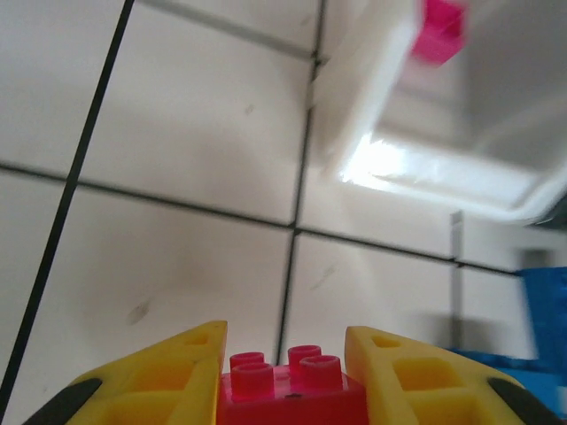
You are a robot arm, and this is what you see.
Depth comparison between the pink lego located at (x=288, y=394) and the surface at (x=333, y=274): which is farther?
surface at (x=333, y=274)
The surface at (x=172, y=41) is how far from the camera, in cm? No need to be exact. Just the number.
17
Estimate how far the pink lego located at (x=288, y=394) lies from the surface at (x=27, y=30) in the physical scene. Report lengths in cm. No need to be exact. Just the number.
18
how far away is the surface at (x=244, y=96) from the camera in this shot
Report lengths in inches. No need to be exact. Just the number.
7
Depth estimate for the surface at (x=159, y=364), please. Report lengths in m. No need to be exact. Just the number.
0.07
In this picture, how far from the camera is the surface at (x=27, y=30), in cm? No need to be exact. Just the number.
15
